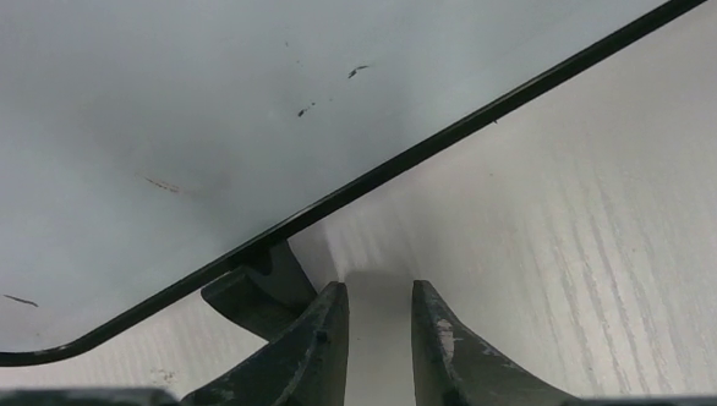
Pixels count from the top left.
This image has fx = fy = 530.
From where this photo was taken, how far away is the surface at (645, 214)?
Approximately 14.0 centimeters.
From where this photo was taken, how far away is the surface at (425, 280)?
Approximately 14.9 centimeters.
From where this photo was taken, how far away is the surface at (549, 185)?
Approximately 14.4 centimeters.
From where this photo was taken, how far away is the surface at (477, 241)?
Approximately 14.7 centimeters.
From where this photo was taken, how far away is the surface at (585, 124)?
Approximately 14.3 centimeters.
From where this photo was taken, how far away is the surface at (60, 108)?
Approximately 10.8 centimeters.
